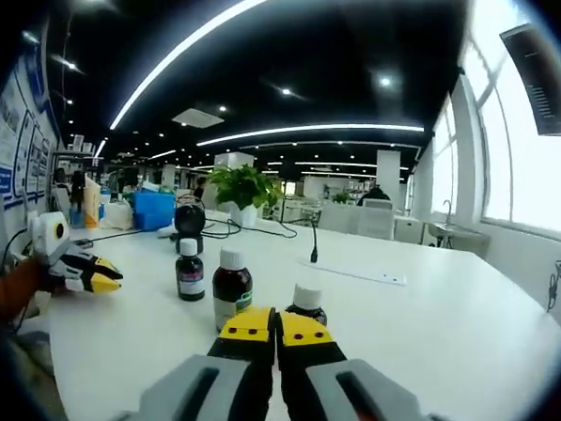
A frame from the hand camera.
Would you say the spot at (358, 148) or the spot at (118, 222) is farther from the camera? The more distant is the spot at (358, 148).
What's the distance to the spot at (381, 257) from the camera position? About 0.615 m.
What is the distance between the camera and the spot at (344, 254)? 0.642 m from the camera.
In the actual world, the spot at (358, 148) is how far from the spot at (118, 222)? Somewhere around 5.470 m.
